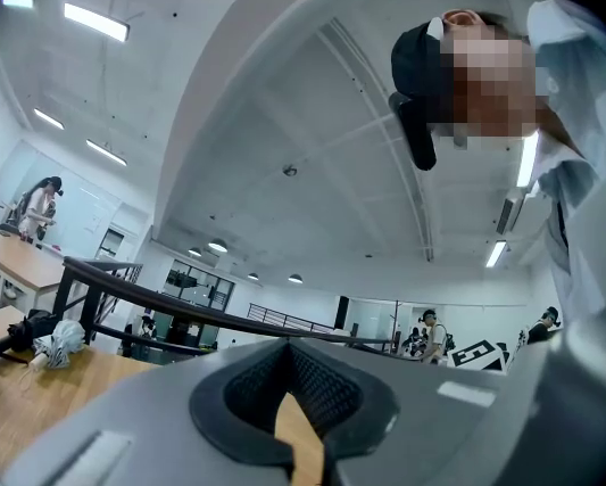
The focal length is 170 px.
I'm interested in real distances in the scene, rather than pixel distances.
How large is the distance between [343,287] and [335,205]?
275.7 centimetres

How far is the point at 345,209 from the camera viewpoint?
12.136 ft

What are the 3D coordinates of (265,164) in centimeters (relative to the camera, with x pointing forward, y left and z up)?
(299.9, 67.6, 146.6)

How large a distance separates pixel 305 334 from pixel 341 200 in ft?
9.24

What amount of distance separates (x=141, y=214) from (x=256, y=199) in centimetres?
318.3

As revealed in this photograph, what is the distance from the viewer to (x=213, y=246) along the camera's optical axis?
13.010ft

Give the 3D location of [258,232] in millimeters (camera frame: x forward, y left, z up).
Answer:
(5185, 1369, 327)

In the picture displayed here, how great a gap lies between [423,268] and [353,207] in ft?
9.91

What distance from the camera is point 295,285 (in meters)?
5.80

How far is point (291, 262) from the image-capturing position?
20.034 ft

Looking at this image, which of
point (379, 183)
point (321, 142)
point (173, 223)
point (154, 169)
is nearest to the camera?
point (321, 142)

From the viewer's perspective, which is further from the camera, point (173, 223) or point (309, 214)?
point (173, 223)

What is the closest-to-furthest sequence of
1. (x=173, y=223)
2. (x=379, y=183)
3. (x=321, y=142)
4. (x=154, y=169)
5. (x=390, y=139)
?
(x=390, y=139)
(x=321, y=142)
(x=379, y=183)
(x=154, y=169)
(x=173, y=223)

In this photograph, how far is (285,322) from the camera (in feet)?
17.15

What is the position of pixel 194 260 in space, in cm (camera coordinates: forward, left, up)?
(524.6, 372.9, -55.7)

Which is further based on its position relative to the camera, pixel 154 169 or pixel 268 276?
pixel 268 276

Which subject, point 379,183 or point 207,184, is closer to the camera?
point 379,183

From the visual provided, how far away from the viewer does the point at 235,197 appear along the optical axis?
12.895ft

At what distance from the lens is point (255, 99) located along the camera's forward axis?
1963 mm

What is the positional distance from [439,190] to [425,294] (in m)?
3.14

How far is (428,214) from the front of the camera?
302.6 centimetres

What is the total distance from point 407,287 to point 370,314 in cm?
143.2

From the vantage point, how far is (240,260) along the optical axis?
6097 mm
